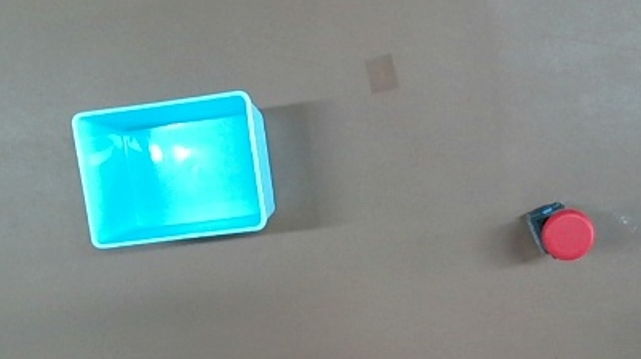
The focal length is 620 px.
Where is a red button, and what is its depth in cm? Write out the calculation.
Pixel: (568, 233)
Edge pixels: (541, 234), (593, 234)
Size in the image = 593 - 541 = 52 px
Physical size ~ 3.9 cm
Depth = focal length * physical size / size in the image = 620 * 3.9 / 52 = 46.5 cm
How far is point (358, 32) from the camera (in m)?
0.528
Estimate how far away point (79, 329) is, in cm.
57.6
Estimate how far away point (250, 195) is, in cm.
55.0
